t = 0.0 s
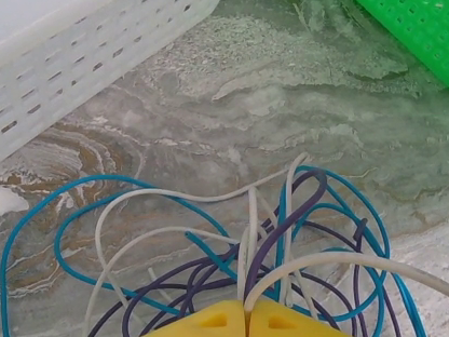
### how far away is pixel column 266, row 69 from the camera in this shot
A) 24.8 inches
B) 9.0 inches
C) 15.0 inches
B

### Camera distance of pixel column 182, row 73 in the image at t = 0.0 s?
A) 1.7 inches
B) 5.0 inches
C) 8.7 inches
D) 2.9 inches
C

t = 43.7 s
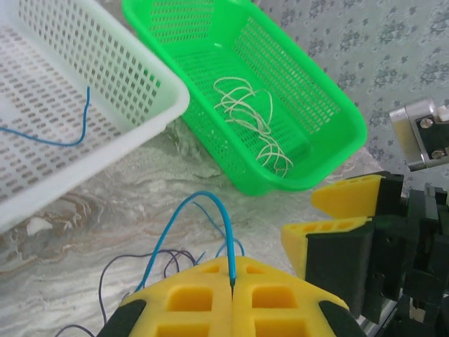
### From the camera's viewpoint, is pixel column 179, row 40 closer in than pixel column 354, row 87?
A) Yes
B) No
A

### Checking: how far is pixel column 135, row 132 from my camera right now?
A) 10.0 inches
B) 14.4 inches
A

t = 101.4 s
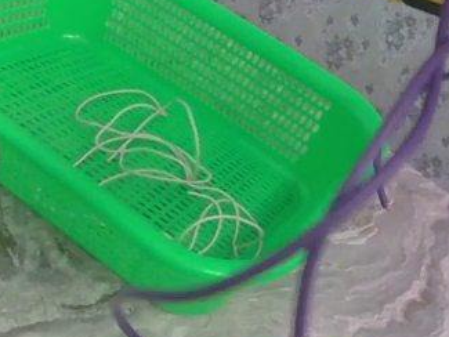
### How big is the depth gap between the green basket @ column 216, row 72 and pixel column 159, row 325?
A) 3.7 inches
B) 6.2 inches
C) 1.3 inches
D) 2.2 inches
B

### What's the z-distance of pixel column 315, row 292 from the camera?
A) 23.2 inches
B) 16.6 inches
B

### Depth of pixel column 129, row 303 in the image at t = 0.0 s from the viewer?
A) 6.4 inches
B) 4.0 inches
A

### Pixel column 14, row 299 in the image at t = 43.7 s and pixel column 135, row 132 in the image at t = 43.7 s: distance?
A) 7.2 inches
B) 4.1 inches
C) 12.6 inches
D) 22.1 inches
A

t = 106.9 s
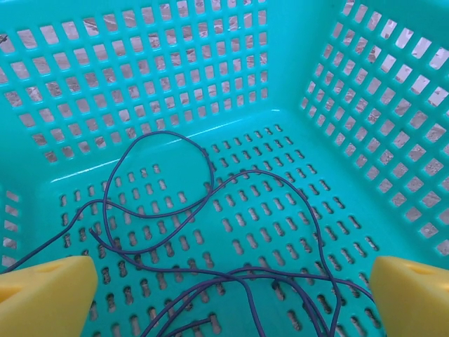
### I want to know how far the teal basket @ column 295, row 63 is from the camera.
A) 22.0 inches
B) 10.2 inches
B

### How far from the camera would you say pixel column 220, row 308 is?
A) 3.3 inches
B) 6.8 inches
B

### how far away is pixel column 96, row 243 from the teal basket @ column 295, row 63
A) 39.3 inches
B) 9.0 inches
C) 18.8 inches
B

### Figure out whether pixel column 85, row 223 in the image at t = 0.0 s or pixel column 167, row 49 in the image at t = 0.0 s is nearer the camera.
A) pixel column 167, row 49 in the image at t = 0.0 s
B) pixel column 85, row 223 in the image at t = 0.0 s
B

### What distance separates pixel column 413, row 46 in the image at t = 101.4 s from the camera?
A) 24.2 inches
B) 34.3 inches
A

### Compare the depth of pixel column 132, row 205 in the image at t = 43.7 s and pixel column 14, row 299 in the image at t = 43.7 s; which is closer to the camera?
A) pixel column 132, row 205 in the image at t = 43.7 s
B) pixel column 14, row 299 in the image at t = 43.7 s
B

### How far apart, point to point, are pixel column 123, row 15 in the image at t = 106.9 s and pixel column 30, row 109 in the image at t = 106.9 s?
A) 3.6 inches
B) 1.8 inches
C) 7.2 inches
A

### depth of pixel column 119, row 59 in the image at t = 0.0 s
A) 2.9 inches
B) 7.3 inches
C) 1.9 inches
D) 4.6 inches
B

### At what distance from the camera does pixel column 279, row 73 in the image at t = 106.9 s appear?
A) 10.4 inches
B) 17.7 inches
A

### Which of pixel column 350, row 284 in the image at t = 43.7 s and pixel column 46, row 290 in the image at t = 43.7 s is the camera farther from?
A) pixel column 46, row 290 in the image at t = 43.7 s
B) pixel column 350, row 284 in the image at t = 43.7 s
A

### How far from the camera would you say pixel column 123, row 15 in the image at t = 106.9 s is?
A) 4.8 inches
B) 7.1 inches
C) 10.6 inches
B

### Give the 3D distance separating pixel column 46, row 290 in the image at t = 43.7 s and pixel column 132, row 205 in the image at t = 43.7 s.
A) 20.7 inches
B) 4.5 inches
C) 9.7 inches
B

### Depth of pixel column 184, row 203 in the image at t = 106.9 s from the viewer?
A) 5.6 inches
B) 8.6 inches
B

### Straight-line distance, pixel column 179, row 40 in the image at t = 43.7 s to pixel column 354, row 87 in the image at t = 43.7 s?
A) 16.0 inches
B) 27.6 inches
A

